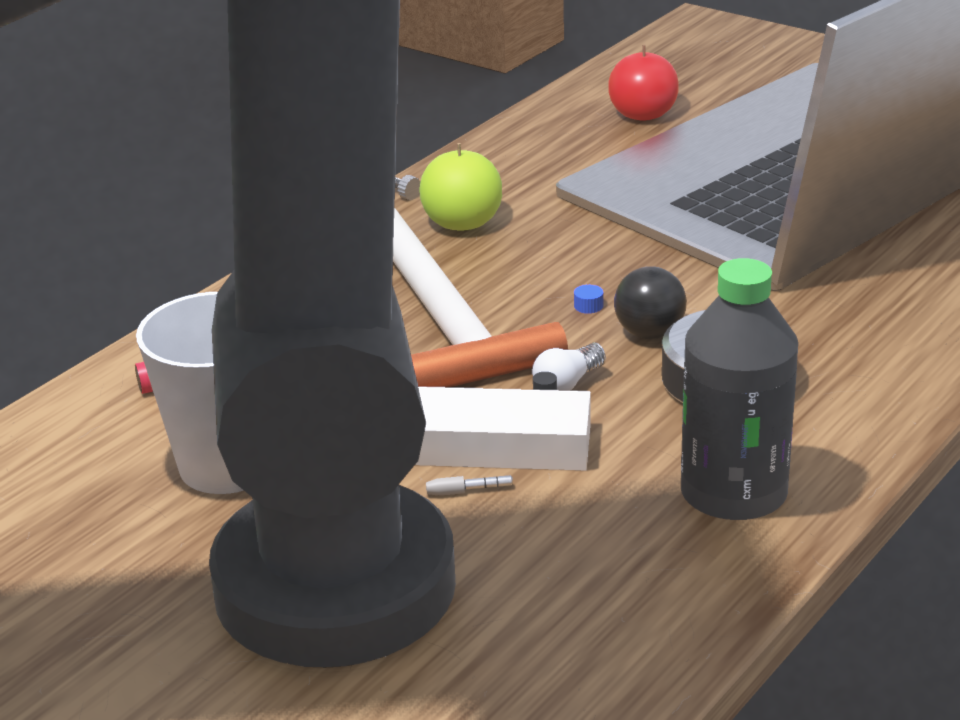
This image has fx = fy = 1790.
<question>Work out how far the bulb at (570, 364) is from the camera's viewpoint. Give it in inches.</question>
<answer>46.0 inches</answer>
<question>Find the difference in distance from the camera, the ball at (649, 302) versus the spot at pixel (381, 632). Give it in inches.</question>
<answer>9.9 inches</answer>
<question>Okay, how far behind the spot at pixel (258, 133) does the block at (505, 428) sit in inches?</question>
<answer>10.6 inches</answer>
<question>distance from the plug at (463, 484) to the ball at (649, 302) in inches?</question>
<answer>8.2 inches</answer>
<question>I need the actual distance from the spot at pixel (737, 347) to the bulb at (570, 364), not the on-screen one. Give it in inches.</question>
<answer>7.2 inches</answer>
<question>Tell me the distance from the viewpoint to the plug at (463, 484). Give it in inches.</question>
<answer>42.9 inches</answer>
